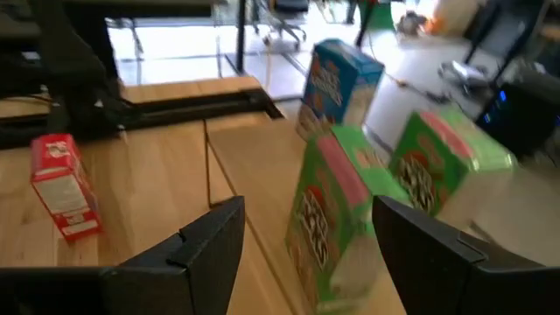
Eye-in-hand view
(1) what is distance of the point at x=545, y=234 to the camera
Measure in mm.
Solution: 1733 mm
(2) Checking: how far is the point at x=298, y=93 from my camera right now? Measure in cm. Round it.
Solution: 260 cm
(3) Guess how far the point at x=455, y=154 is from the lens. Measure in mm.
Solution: 193 mm
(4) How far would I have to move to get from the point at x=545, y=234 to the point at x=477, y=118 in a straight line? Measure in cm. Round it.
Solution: 115 cm
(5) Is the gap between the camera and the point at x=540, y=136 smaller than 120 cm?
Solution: no
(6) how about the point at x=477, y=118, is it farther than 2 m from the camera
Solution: yes
